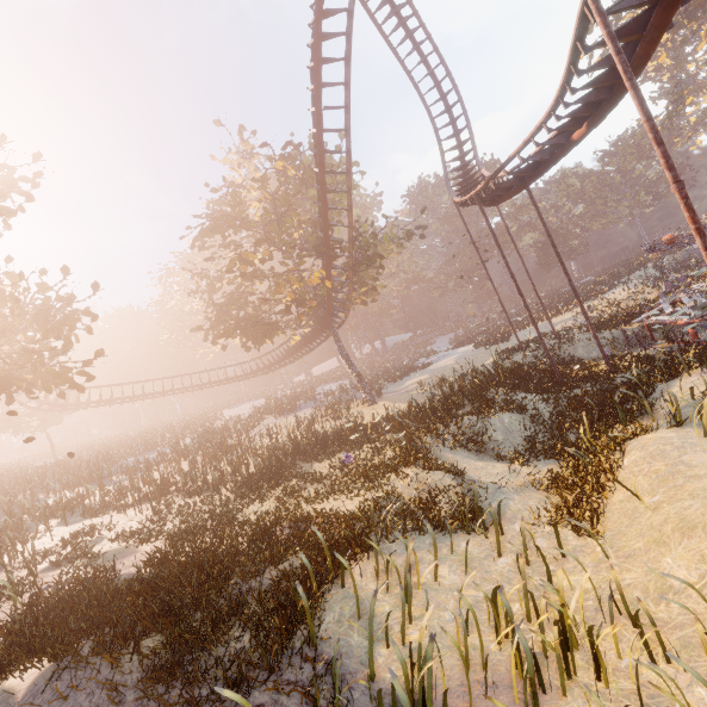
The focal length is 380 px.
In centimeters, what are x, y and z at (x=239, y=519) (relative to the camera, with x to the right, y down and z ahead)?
(-387, 560, 1265)

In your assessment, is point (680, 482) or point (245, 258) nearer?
point (680, 482)

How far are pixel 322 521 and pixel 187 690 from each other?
190 inches

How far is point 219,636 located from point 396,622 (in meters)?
2.93

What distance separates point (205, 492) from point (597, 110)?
1968 centimetres

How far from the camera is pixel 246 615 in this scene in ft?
22.0

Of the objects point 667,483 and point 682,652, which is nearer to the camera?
point 682,652

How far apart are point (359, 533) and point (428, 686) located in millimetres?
5034

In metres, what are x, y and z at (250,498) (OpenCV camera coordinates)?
(-3.85, 5.46, 14.08)

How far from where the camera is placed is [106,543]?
527 inches

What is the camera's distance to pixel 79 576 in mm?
10362

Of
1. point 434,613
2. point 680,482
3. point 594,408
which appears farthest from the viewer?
point 594,408

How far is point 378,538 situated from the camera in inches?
357

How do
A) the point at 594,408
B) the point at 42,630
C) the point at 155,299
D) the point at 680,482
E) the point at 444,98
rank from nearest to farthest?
1. the point at 680,482
2. the point at 42,630
3. the point at 594,408
4. the point at 444,98
5. the point at 155,299

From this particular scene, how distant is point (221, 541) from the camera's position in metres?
10.6

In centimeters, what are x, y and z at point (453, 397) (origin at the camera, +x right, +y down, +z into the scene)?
(497, 222, 1910)

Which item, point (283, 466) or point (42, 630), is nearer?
point (42, 630)

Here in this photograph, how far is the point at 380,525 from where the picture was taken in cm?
880

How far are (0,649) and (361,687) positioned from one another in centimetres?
786

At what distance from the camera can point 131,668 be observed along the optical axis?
6.42 meters

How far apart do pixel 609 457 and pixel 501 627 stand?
552 centimetres

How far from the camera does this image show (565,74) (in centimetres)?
972

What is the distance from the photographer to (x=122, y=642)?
6.90 m
